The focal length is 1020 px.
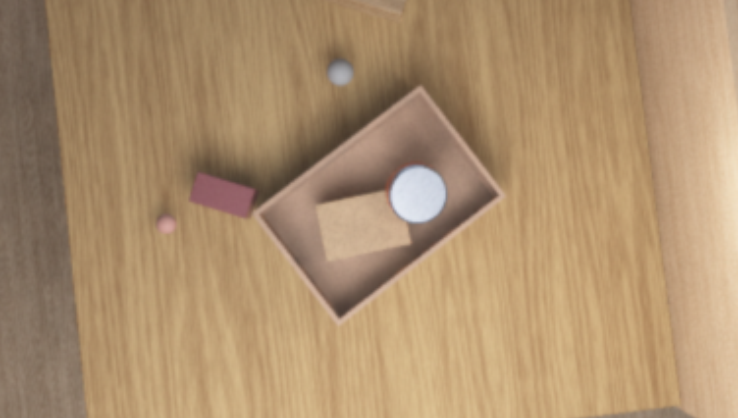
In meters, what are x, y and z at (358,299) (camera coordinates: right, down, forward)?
(-0.015, 0.133, 1.522)

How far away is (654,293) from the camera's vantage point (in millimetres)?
1524

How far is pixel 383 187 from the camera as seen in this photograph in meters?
1.525

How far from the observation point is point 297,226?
1.524 m

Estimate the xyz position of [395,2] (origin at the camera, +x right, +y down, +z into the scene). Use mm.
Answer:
(38, -296, 1464)

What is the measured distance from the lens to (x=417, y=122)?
152.7cm

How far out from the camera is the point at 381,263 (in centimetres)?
152.3

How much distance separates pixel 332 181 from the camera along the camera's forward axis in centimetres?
152.6

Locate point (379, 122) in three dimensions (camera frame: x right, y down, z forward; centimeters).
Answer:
(1.6, -12.4, 146.5)

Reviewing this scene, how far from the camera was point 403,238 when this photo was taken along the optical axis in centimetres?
147.3

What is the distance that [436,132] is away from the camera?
152.7 cm

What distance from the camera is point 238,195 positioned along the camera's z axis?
4.810 ft
